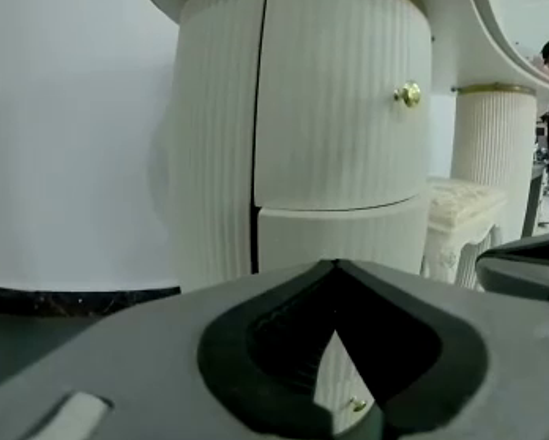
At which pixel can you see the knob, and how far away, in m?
(410, 95), 0.164 m

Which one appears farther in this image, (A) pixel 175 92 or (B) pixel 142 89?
(B) pixel 142 89

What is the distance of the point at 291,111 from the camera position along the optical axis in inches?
7.12

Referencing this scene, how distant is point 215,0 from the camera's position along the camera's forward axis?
17.6 centimetres

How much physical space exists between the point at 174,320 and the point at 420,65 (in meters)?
0.289

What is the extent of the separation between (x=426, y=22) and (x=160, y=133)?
0.624 metres

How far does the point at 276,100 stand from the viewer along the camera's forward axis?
180 mm

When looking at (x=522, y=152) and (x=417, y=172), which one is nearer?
(x=417, y=172)

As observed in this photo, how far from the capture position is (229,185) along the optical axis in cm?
22.3

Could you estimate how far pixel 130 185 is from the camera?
1.982 ft

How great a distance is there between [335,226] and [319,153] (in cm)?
6.4

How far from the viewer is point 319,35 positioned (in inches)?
6.05

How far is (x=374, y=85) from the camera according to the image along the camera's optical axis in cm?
17.1

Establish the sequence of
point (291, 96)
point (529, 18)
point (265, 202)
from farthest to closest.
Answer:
point (529, 18), point (265, 202), point (291, 96)

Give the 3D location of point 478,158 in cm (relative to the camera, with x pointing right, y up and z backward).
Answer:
(61.1, 15.3, -53.4)

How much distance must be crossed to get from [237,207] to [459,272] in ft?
2.649

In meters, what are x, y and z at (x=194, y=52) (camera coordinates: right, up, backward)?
(-0.091, 0.160, -0.206)

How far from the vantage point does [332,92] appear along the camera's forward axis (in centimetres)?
17.1
